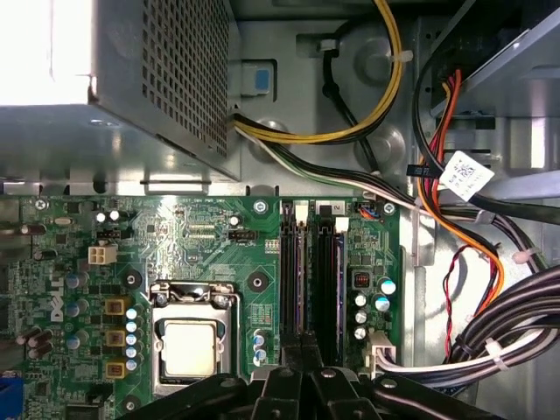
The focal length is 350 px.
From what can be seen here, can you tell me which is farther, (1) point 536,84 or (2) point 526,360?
(1) point 536,84

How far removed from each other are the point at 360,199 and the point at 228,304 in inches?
3.75

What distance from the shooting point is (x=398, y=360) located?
0.196 meters

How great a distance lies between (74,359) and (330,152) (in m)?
0.195

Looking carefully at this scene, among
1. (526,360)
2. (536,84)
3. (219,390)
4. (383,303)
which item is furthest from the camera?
(383,303)

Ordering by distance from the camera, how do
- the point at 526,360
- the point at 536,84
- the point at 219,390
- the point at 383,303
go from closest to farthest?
1. the point at 219,390
2. the point at 526,360
3. the point at 536,84
4. the point at 383,303

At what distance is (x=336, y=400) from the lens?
0.089m

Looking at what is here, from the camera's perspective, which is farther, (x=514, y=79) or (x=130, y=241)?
(x=130, y=241)

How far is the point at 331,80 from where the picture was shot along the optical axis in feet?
0.672

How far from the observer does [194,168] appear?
0.146 m

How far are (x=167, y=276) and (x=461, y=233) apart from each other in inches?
6.34

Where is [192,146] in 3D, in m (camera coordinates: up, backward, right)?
(0.022, -0.116, -0.029)

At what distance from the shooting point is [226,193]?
20.7cm

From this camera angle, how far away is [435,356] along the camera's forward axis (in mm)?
203

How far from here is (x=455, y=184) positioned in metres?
0.124

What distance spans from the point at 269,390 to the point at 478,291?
163mm

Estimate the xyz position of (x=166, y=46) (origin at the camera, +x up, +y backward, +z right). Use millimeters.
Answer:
(44, -92, -30)

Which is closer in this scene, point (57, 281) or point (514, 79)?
point (514, 79)

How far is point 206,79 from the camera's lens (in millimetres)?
132

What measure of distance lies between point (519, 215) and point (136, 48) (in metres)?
0.129

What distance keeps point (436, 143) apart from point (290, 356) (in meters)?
0.115

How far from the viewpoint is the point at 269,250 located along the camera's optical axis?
199 mm

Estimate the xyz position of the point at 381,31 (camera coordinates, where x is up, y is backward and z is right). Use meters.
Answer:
(0.109, -0.205, 0.062)
